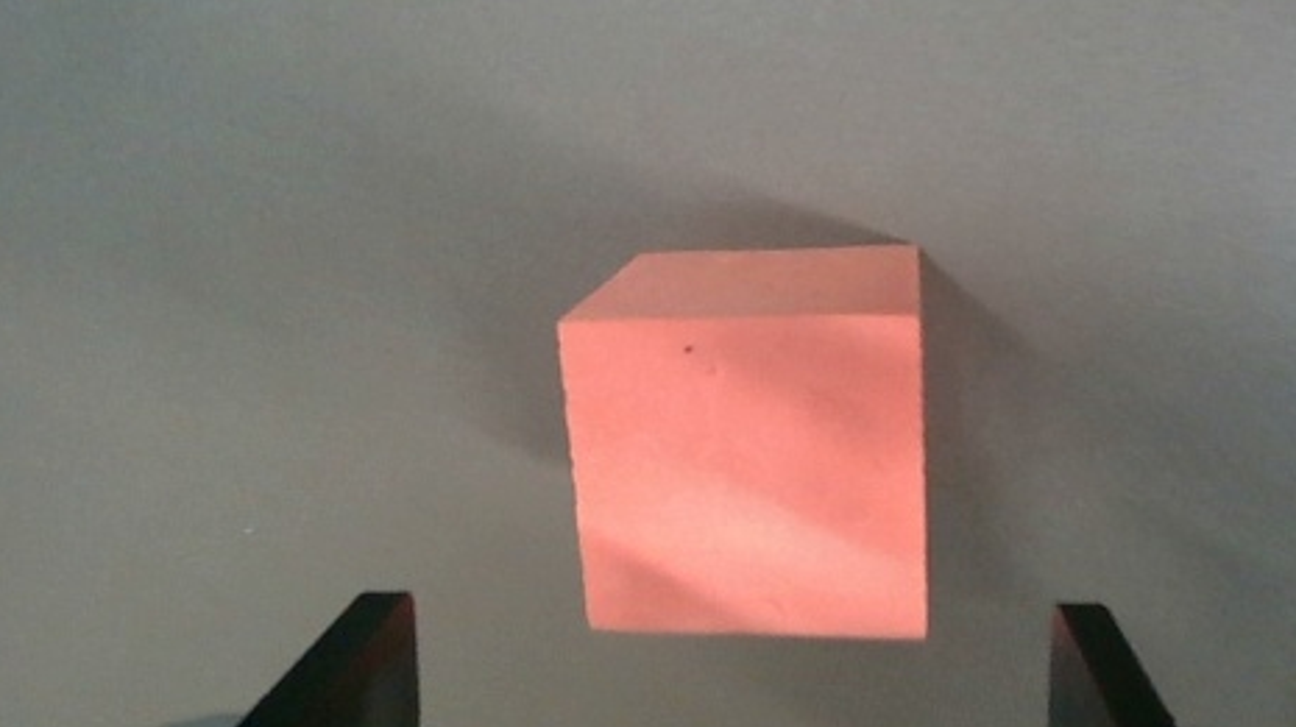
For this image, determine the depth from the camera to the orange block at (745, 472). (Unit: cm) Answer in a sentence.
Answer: Seen from the camera, the orange block at (745, 472) lies at a depth of 18.6 centimeters.
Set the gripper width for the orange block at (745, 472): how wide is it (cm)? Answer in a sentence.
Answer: The orange block at (745, 472) is approximately 6.1 centimeters in width.
